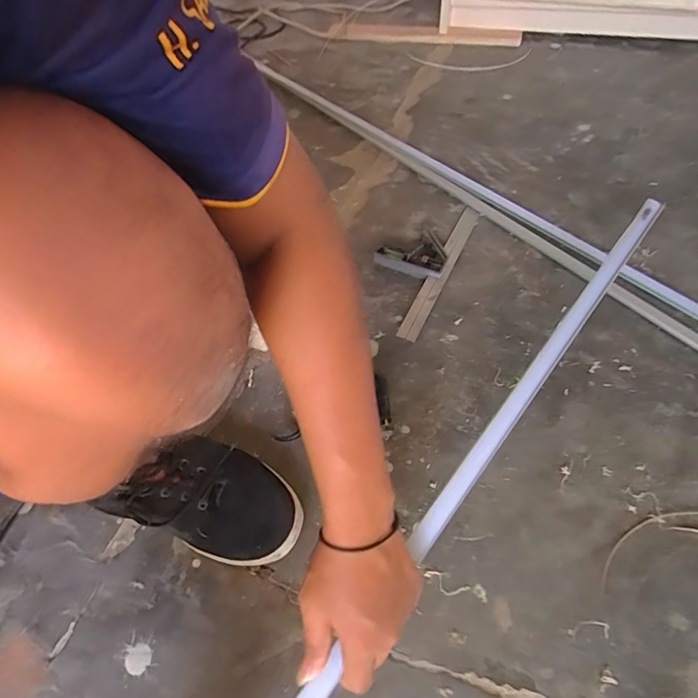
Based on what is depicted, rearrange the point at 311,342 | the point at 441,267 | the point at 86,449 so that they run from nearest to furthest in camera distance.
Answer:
the point at 86,449
the point at 311,342
the point at 441,267

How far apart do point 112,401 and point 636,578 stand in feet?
1.603

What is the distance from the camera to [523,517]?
466mm

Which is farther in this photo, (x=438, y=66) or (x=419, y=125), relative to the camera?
(x=438, y=66)

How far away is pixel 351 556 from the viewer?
318 mm

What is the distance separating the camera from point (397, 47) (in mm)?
1130

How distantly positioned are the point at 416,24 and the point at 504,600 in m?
1.323

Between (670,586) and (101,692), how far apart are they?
52.8 cm

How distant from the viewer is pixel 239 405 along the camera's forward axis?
0.558 meters

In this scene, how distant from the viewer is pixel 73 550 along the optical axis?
0.476 metres

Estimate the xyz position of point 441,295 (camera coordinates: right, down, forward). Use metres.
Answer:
(0.131, -0.076, 0.644)

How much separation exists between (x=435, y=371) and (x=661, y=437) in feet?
0.850

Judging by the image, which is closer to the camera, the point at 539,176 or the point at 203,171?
the point at 203,171

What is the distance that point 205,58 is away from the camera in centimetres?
17.8

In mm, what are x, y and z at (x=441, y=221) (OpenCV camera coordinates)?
(149, -205, 731)

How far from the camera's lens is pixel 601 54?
3.686 feet

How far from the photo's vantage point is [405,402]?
1.801ft

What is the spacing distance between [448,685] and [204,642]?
221mm

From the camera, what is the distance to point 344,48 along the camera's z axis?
112.9 cm

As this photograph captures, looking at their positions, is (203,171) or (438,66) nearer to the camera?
(203,171)

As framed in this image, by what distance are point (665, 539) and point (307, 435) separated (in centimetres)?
38.5

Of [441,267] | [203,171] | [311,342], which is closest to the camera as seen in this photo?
[203,171]

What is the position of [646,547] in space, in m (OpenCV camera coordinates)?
(0.290, 0.194, 0.442)
